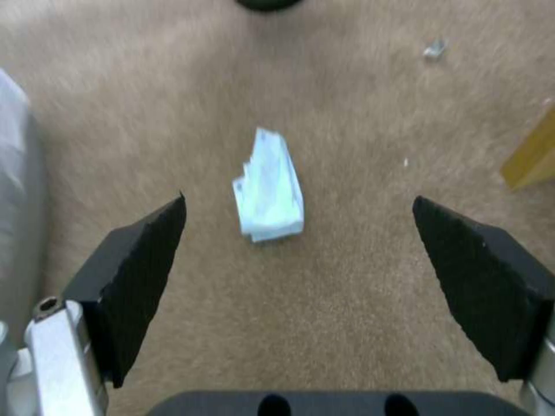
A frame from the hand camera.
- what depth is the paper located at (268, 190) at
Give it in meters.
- 0.296 m
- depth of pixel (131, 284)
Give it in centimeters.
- 8.4 cm
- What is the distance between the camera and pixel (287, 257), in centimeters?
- 30.0 cm
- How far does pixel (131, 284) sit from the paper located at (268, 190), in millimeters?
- 216 mm
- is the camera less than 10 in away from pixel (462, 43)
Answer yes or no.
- no
